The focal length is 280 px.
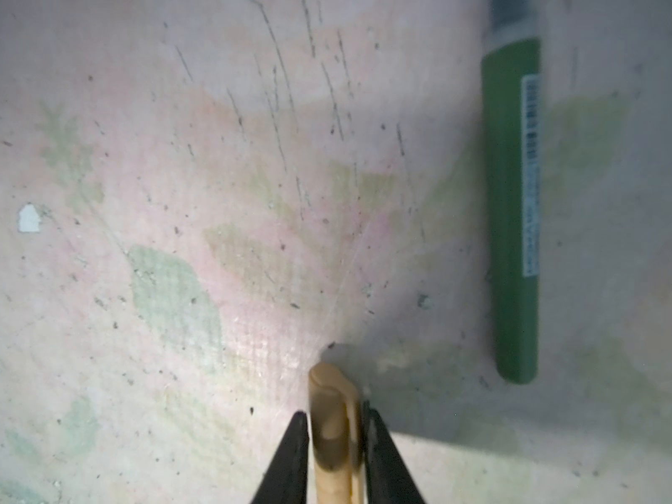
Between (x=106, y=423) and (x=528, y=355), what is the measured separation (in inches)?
6.47

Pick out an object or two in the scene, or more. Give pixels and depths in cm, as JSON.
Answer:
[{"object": "gold pen cap", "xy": [332, 419], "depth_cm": 8.9}, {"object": "green pen", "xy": [515, 219], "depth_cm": 7.0}]

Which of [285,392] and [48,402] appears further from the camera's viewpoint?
[48,402]

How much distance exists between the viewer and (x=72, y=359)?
0.115 meters

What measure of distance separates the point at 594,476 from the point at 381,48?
0.452 feet

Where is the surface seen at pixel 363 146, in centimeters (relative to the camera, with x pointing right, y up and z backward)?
(0.8, 2.8, -8.2)

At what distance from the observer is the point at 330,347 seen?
3.75 inches

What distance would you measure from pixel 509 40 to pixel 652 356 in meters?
0.089

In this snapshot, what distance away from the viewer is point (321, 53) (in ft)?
0.261

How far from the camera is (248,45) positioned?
8.2 centimetres

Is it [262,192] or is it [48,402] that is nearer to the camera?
[262,192]

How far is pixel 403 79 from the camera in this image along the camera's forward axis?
78mm

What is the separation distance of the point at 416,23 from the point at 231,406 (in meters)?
0.130

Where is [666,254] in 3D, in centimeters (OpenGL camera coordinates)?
(8.6, -0.1, -7.5)

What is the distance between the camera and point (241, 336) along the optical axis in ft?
0.329

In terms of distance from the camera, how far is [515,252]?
0.234 ft

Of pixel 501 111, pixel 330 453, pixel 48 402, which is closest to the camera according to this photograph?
pixel 501 111

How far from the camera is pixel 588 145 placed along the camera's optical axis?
7.4 centimetres
